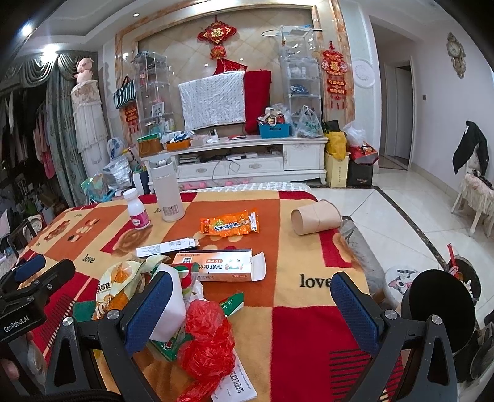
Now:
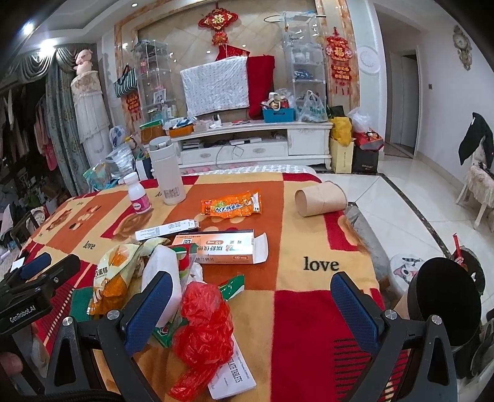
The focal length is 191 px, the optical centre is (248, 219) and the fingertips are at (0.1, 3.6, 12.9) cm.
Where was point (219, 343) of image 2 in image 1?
[222, 357]
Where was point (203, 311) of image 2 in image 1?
[207, 328]
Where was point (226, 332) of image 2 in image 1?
[228, 347]
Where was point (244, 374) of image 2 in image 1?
[245, 384]
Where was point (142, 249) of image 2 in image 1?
[144, 266]
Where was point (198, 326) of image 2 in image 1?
[203, 341]
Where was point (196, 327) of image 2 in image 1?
[201, 343]
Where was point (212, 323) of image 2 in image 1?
[215, 339]
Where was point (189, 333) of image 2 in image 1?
[194, 348]
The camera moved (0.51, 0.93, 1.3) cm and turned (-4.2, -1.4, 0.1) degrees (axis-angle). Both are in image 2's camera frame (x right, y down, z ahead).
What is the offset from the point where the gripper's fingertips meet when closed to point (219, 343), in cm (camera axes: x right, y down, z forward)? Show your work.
Match in image 1: (222, 357)
Lens distortion: too large to triangulate
Estimated depth ≈ 14.1 cm
Right of the camera ≈ -2.6 cm
Down from the camera ≈ 10.8 cm
Offset = (right, down, depth) − fingertips = (-2.6, 10.8, 14.1) − (0.1, 3.6, 12.9) = (-2.7, 7.2, 1.2) cm
Would closing now pinch that exact spot? no
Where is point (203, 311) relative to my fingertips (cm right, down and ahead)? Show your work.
Match in image 1: (207, 328)
Lens distortion: significant, but it mostly cancels in the depth
Without the rotation = (207, 328) rotated by (4.2, 1.4, -0.1) degrees = (213, 310)
Parallax in x = 213 − 203 = 10 px
Pixels from centre = 213 − 248 = -35 px
Depth = (focal length × move right − pixels from centre × move ahead) / parallax = (191 × 0.51 − (-35) × 1.3) / 10 = (97.41 − (-45.5)) / 10 = 142.91 / 10 = 14.3 cm
Right of the camera ≈ -3.7 cm
Down from the camera ≈ 7.6 cm
Offset = (right, down, depth) − fingertips = (-3.7, 7.6, 14.3) − (0.1, 3.6, 12.9) = (-3.8, 4.0, 1.4) cm
Would closing now pinch that exact spot? no
